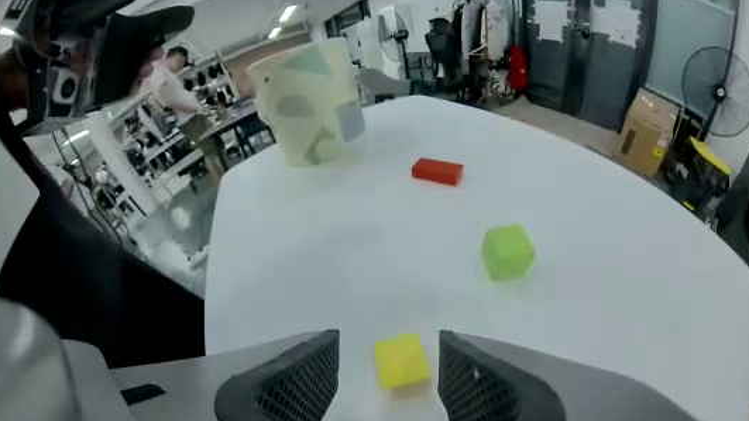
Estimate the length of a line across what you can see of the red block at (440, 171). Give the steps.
Physical size ≈ 6.2 cm
Opposite edges: (414, 167), (461, 175)
Apparent size = √((461 - 414)² + (175 - 167)²) = 48 px
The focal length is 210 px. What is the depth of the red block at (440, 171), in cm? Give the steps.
Distance = focal length · physical size / apparent size = 210 · 6.2 / 48 = 27.1 cm
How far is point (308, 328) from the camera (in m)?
0.162
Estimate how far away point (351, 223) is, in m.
0.241
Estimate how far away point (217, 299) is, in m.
0.195
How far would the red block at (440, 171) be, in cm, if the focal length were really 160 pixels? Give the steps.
Distance = focal length · physical size / apparent size = 160 · 6.2 / 48 = 20.7 cm
